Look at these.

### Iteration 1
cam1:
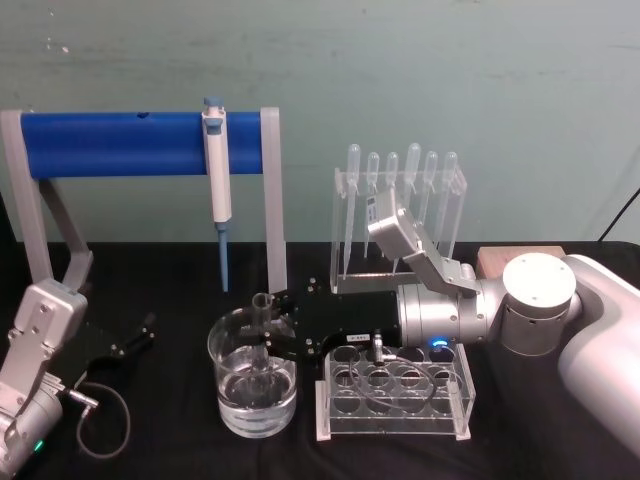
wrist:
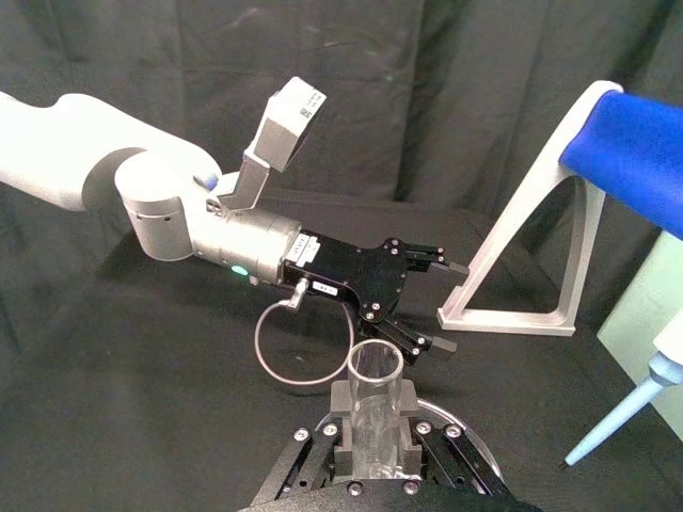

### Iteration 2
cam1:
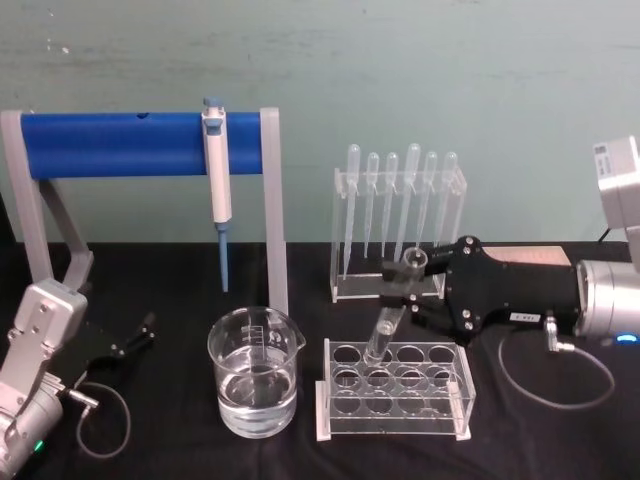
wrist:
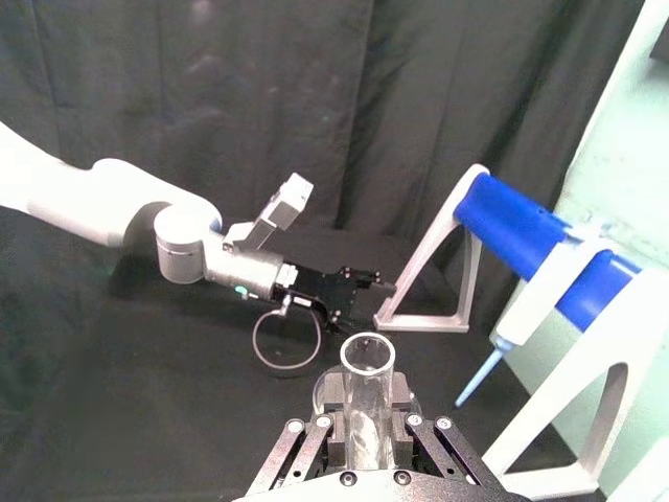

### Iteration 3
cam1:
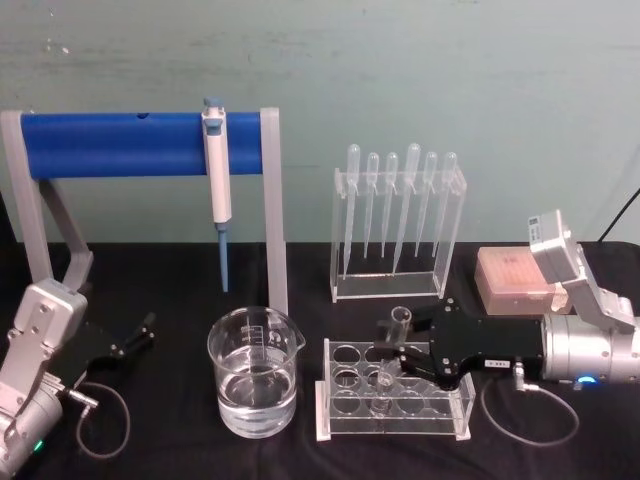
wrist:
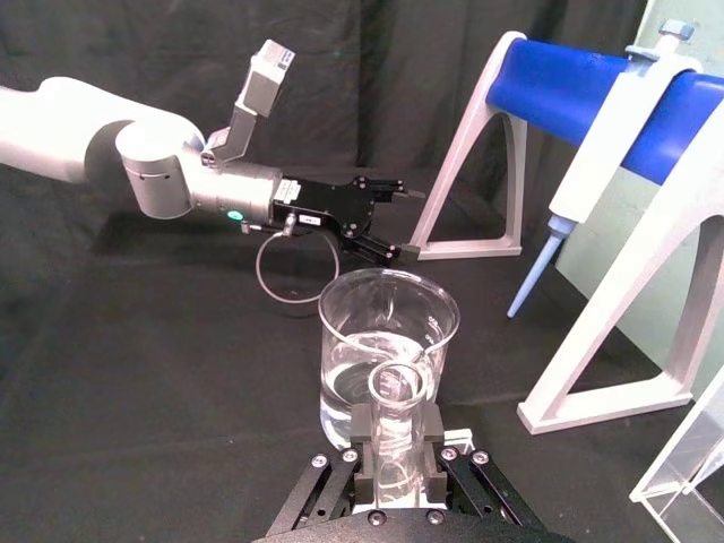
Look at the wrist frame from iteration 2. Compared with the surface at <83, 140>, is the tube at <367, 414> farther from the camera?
no
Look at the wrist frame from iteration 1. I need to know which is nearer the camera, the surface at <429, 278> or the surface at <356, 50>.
The surface at <429, 278>, by the look of it.
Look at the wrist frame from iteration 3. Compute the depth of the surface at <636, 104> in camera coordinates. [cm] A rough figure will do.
It's about 30 centimetres away.
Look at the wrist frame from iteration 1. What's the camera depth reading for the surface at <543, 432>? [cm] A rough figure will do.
39 centimetres, roughly.
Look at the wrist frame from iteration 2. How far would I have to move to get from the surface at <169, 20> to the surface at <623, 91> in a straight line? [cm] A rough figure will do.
88 centimetres
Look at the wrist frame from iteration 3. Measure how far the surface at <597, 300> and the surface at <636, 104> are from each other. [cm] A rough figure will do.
Estimated: 14 centimetres.
